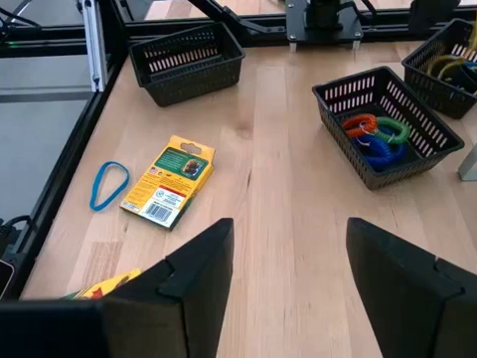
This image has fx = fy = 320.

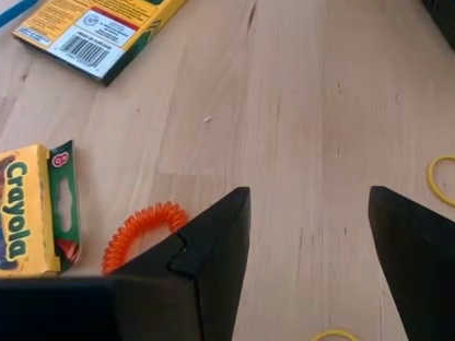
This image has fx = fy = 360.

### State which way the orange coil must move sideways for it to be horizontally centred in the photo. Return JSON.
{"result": "right"}

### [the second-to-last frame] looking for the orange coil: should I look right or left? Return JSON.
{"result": "right"}

